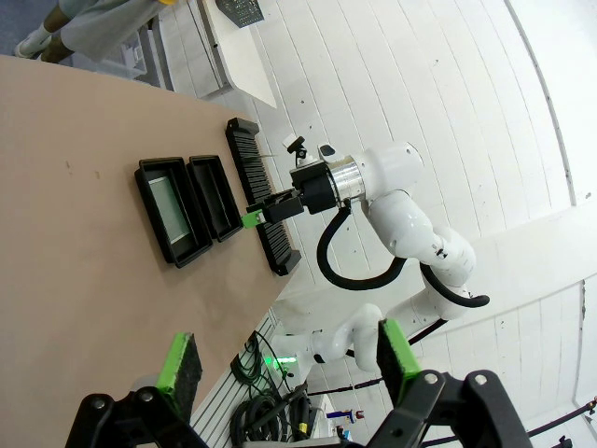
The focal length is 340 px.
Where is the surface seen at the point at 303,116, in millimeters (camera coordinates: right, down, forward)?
(38, -725, 2104)

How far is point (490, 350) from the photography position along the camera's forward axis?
2039mm

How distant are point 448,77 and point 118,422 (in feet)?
7.517

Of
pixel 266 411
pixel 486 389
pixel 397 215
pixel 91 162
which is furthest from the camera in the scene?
pixel 266 411

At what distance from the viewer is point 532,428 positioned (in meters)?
2.036

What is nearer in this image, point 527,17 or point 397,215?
point 397,215

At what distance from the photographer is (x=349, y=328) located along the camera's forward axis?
3.618ft

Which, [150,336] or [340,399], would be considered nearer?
[150,336]

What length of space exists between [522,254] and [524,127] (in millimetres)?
828

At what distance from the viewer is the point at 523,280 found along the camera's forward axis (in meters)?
1.867

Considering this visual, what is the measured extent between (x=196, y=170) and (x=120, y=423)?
0.687 m

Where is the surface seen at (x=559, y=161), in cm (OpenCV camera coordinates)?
(175.0, -44.5, 174.8)

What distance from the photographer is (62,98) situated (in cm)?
38.6

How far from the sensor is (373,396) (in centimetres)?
227.2

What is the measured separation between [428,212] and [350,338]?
1217 millimetres

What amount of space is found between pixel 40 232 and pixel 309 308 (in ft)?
6.614

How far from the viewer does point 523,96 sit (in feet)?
5.738

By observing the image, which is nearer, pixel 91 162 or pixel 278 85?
pixel 91 162

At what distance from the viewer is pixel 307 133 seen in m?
2.116

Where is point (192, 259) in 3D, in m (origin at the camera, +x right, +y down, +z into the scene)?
(-0.191, 0.056, 0.593)

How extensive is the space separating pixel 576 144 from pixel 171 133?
2.410 m

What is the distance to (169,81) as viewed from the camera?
2.206 meters

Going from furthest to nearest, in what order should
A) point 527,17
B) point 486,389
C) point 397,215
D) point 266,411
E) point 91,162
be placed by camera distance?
point 527,17 > point 266,411 > point 397,215 > point 91,162 > point 486,389
